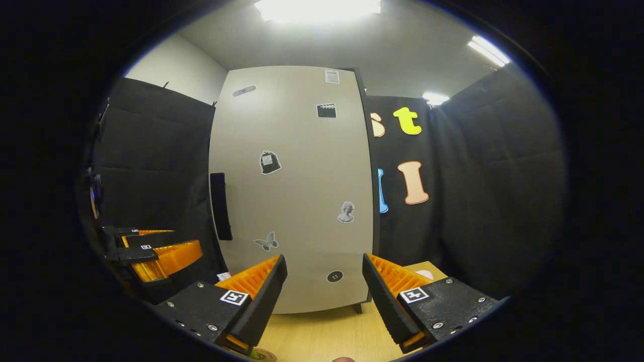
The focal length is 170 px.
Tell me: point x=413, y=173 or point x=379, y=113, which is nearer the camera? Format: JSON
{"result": "point x=413, y=173"}
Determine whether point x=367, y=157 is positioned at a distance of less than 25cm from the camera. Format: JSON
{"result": false}
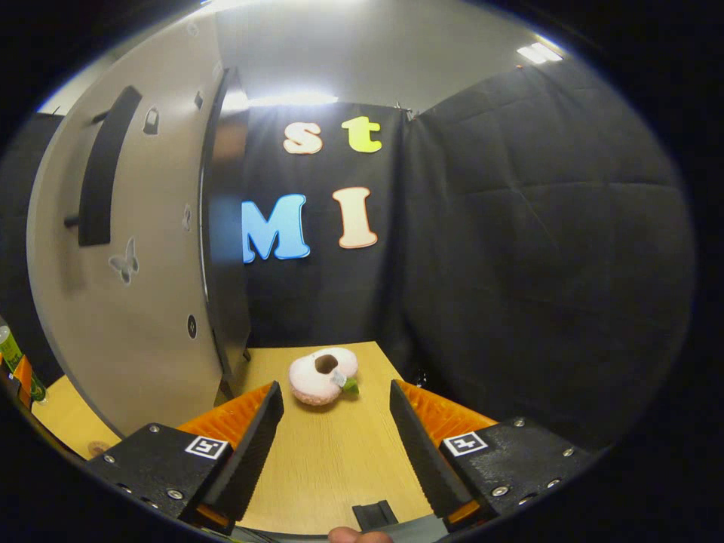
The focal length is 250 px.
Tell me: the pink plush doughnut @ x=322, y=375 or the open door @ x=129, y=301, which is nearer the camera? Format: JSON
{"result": "open door"}
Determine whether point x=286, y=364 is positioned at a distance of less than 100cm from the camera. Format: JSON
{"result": true}
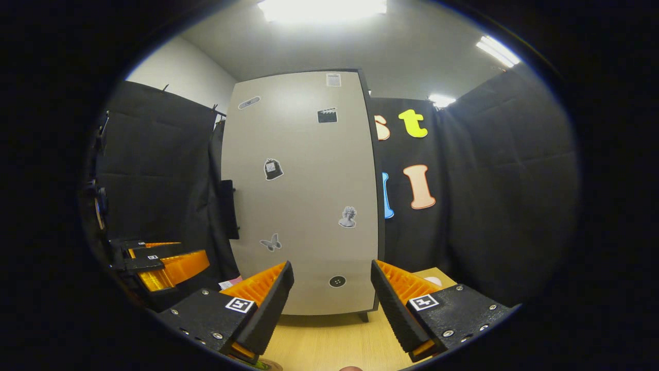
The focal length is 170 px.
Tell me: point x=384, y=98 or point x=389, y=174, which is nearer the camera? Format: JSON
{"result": "point x=389, y=174"}
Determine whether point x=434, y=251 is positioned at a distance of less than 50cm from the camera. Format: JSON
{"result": false}
